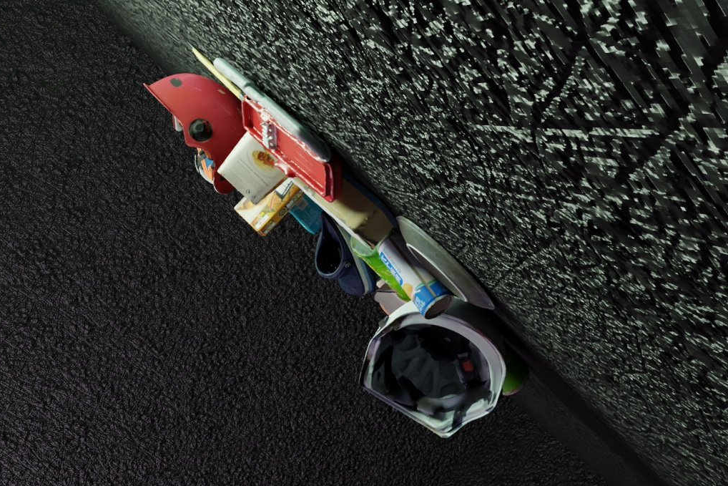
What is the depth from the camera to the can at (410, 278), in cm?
97.0
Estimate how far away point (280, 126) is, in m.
0.834
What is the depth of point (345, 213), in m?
0.907
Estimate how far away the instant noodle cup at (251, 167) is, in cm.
104.0
